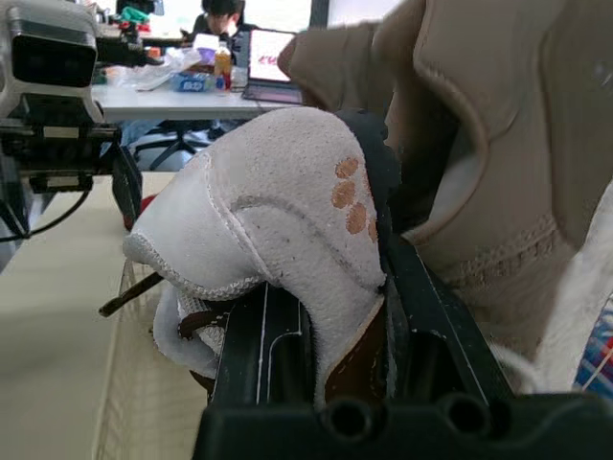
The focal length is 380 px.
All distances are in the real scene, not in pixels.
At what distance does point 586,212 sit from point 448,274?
3.9 centimetres

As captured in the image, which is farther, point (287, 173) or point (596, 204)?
point (596, 204)

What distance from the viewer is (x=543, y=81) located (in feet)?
0.284

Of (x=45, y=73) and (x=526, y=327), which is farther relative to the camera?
(x=45, y=73)

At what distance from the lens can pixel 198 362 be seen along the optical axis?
0.266 feet

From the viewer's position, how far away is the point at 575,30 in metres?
0.087

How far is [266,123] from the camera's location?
69mm

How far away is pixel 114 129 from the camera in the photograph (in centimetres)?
24.9

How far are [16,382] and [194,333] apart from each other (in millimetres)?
343

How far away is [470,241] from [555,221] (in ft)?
0.070

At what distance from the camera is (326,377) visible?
6.9 centimetres

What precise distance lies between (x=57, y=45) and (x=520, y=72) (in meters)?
0.241

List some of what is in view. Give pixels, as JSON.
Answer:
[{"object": "monitor", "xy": [273, 58]}, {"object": "person", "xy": [222, 15]}, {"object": "desk", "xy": [181, 102]}]

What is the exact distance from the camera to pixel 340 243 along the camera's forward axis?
0.067 m

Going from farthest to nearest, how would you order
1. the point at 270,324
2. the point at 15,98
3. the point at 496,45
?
1. the point at 15,98
2. the point at 496,45
3. the point at 270,324

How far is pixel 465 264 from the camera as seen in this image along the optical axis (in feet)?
0.312

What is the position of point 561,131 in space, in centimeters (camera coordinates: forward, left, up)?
(8.8, -6.2, 2.3)

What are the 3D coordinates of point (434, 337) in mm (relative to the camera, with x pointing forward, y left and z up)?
(61, -21, -18)
